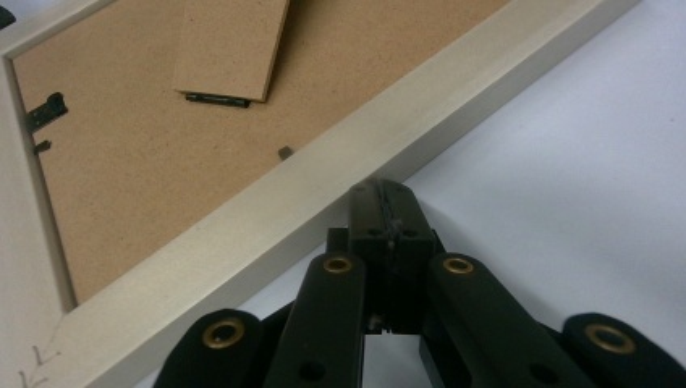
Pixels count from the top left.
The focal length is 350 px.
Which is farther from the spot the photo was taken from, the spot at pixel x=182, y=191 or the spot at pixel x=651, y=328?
the spot at pixel x=182, y=191
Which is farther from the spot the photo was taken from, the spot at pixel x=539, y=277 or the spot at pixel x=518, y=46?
the spot at pixel x=518, y=46
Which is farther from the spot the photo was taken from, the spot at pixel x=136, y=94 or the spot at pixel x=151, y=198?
the spot at pixel x=136, y=94
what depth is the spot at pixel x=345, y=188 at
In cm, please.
11.4 centimeters
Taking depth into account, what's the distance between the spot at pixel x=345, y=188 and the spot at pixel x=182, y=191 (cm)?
8.5 centimeters
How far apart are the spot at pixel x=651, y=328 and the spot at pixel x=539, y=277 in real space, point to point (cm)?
3.1 centimeters
